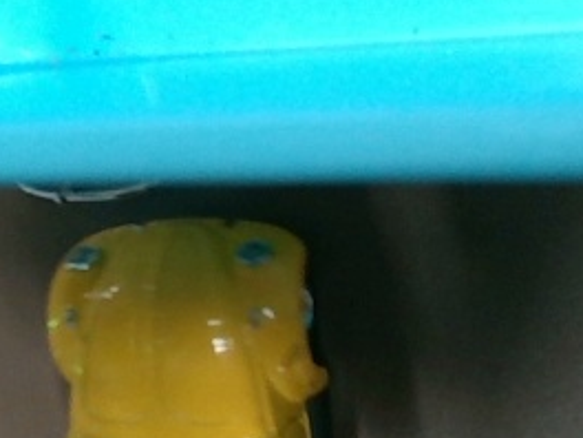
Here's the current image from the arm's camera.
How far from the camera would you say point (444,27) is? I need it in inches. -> About 5.6 in.
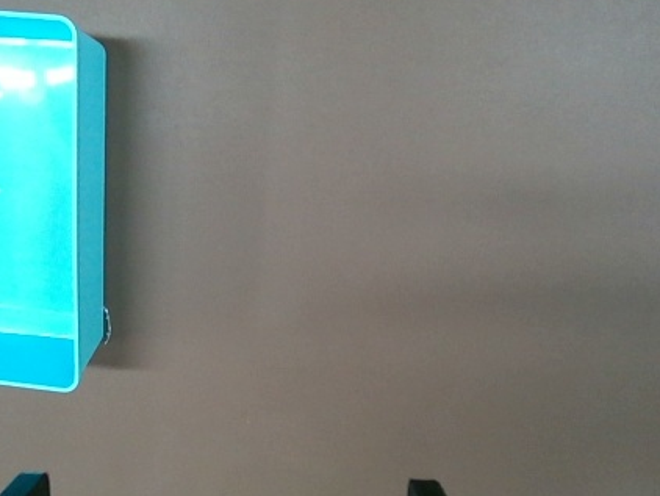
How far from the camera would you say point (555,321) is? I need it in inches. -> About 25.0 in.
